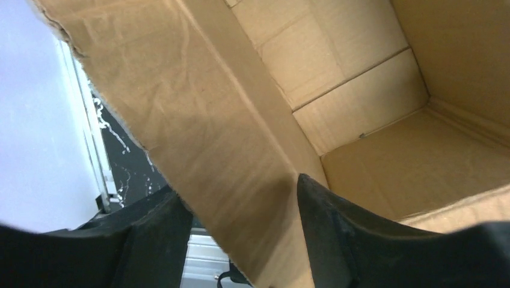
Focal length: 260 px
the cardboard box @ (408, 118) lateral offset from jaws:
Right 163 mm
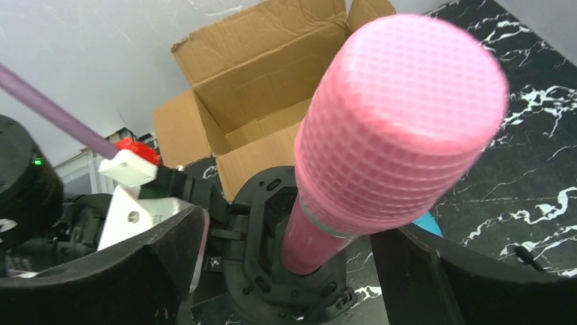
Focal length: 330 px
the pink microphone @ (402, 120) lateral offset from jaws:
Right 29 mm
